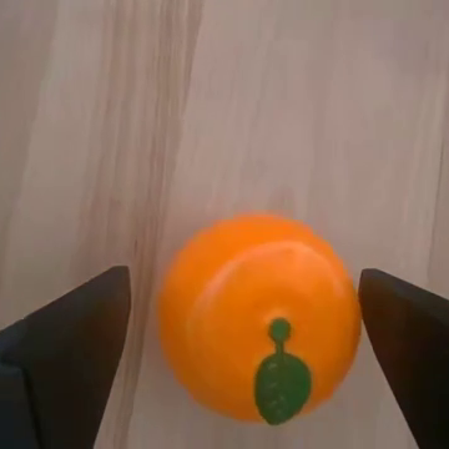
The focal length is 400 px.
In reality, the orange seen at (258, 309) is 4.6 cm wide.
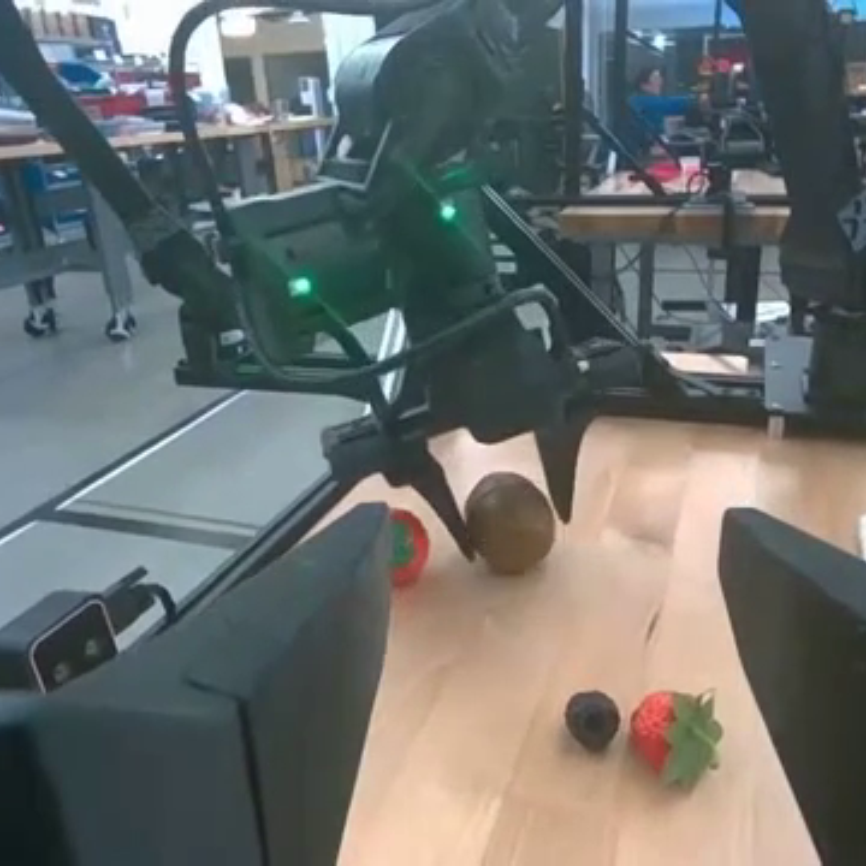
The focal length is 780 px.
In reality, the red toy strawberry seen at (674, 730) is 3.5 cm wide.
